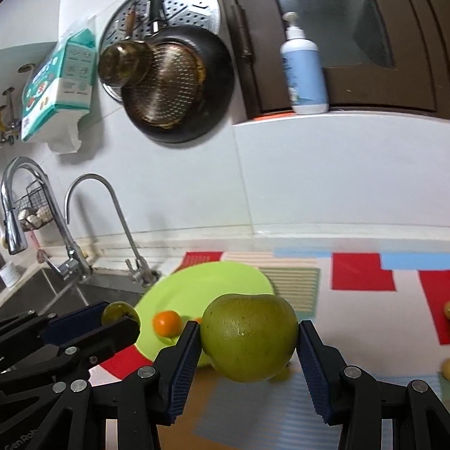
**Question:** width of the large green apple at 248,334? (in millimetres)
**Answer:** 45

**Question:** Nearer to camera: the large green apple at 248,334, or the plate at 187,291?
**Answer:** large green apple

